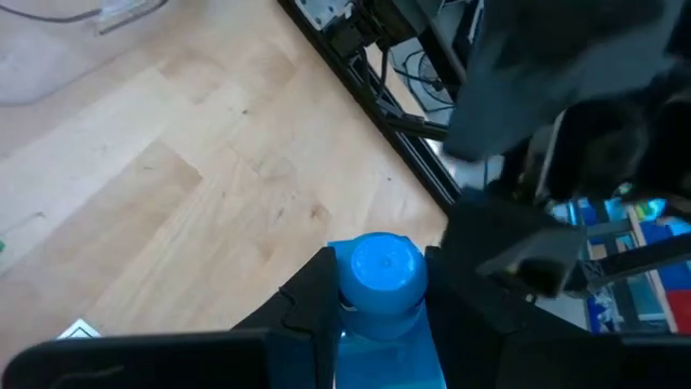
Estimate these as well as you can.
- distance from the spot at (596, 155) to the spot at (517, 79) (cm): 7.4
- the spot at (144, 223) depth (from camera) (cm): 25.9
- depth excess of the spot at (283, 106) over the spot at (517, 79) (cm): 29.6
- the spot at (572, 305) ↔ the spot at (235, 42) distance (cm): 418.9
- the spot at (596, 155)-the spot at (572, 305) closer to camera: spot at (596, 155)
- the spot at (235, 42) compared to the spot at (116, 216), nearer: spot at (116, 216)
